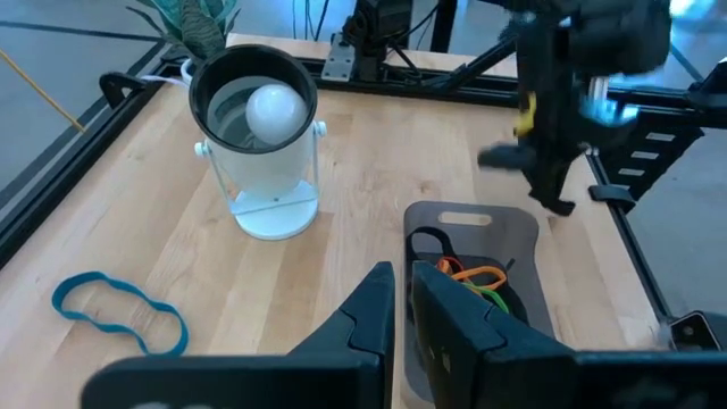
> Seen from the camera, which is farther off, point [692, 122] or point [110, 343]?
point [692, 122]
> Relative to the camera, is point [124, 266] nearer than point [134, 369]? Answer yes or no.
no
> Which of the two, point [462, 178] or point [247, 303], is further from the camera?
point [462, 178]
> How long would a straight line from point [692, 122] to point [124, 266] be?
908mm
